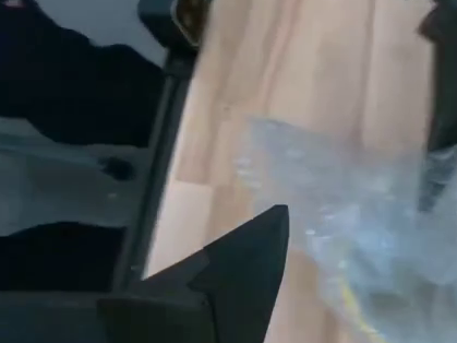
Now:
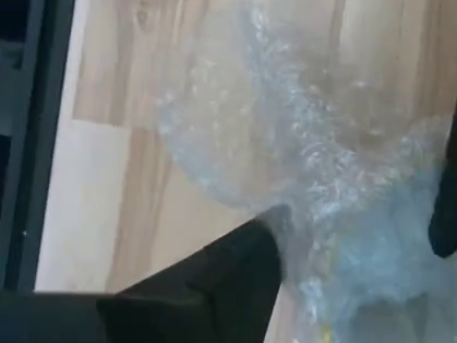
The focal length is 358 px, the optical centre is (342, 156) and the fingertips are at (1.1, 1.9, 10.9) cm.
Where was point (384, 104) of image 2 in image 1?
[401, 167]
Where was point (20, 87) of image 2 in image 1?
[145, 161]
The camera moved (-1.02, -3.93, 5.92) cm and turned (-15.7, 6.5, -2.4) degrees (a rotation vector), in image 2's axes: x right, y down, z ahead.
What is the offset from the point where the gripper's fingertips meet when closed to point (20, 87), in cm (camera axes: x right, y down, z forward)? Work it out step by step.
Same point in image 1: (145, 161)
Lens distortion: small
With the camera's turn undone = (145, 161) rotated by (15.7, -6.5, 2.4) degrees = (81, 47)
Shift in x = 81 − 20 = 61 px
Pixels from centre = 81 − 342 = -261 px
Depth = (focal length × move right − pixels from centre × move ahead) / shift = (358 × (-1.02) − (-261) × 5.92) / 61 = (-365.16 − (-1545.12)) / 61 = 1179.96 / 61 = 19.3 cm
Right of the camera ≈ -17.7 cm
Down from the camera ≈ -3.7 cm
From the fingertips = (right, down, depth) − fingertips = (-17.7, -3.7, 19.3) − (1.1, 1.9, 10.9) = (-18.8, -5.6, 8.4) cm
Between the fingers? no
